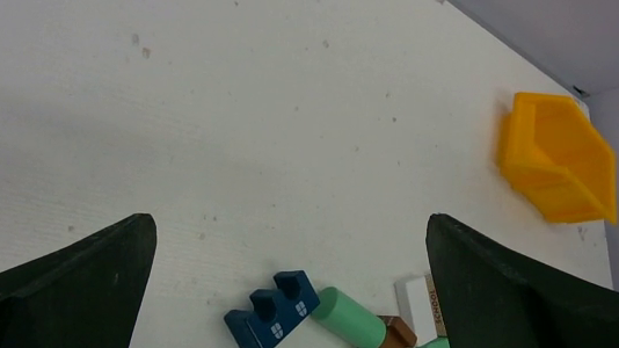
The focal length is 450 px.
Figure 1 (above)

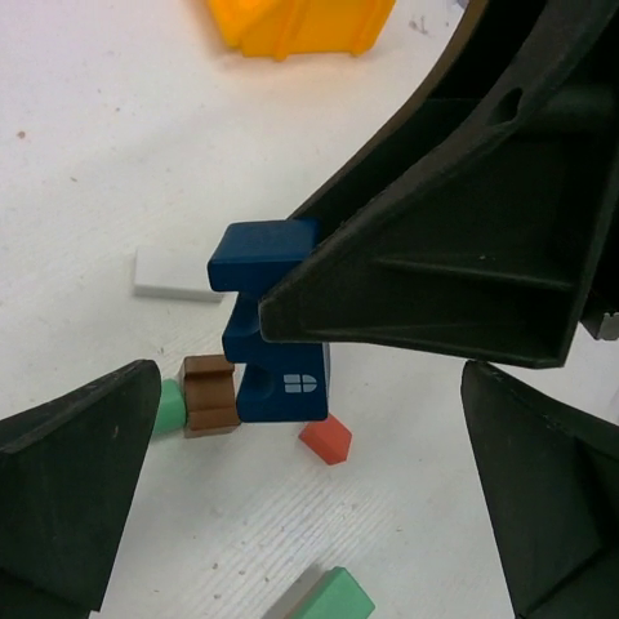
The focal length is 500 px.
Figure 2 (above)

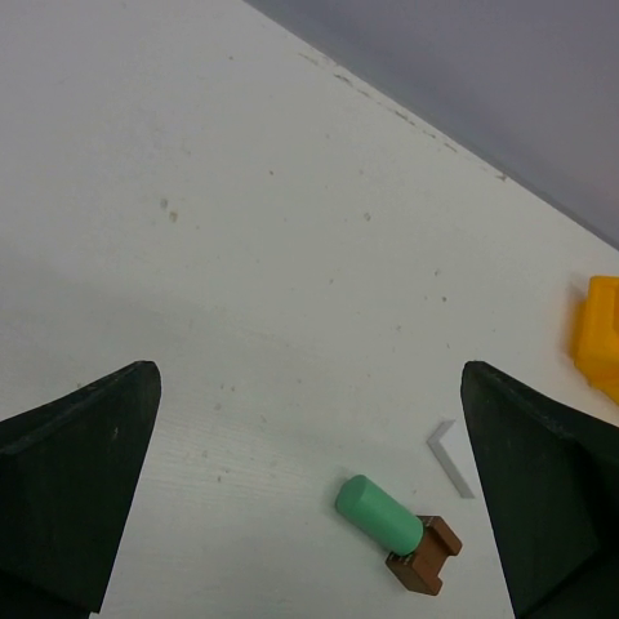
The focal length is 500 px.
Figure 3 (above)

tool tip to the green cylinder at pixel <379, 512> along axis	4 cm
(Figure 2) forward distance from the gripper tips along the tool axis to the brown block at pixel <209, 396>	8 cm
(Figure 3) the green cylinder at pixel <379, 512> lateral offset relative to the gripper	4 cm to the right
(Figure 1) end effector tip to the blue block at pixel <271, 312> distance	18 cm
